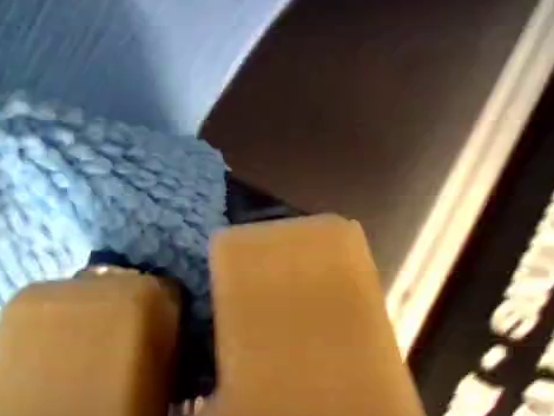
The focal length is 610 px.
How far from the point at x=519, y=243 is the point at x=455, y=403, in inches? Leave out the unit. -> 5.1
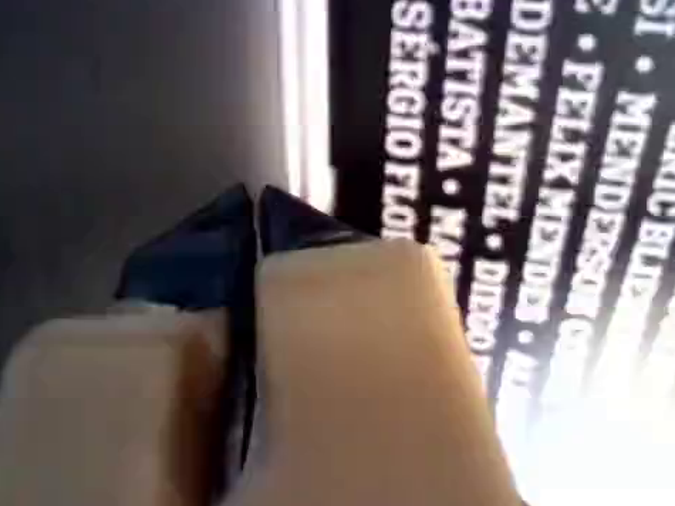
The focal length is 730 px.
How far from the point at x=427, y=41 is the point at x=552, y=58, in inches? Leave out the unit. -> 3.7
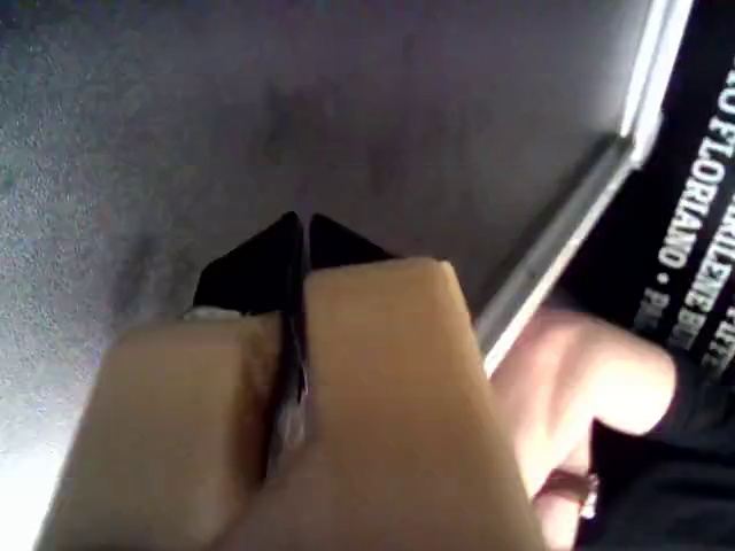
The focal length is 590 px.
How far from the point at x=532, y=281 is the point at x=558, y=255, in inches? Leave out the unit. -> 1.3
